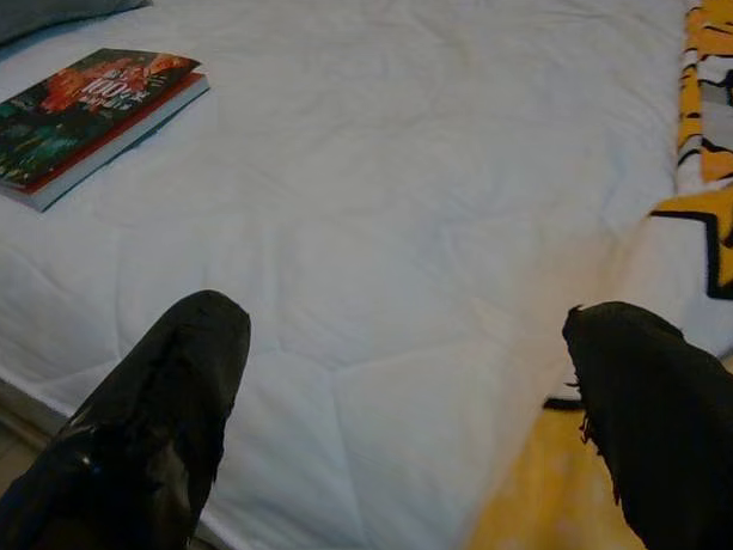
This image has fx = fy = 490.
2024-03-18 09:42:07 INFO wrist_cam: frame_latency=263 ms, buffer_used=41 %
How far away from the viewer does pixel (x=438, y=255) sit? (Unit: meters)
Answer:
0.314
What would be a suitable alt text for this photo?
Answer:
Two dark gripper fingers reach over a white sheet with a book and a patterned yellow cloth nearby.
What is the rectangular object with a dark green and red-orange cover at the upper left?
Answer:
A book
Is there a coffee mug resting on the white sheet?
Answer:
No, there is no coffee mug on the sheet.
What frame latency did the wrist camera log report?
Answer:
263 ms
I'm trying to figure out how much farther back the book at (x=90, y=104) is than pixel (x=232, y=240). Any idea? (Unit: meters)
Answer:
0.097
